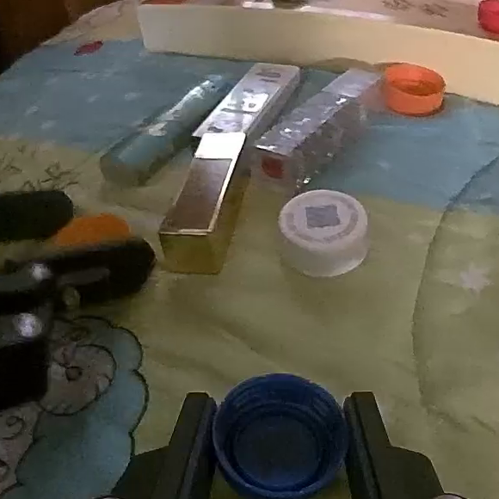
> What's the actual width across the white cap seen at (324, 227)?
1.1 inches
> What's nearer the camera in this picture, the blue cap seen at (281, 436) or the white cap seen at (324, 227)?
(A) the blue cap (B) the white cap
A
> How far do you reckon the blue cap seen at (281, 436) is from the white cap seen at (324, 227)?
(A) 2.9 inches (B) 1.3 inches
A
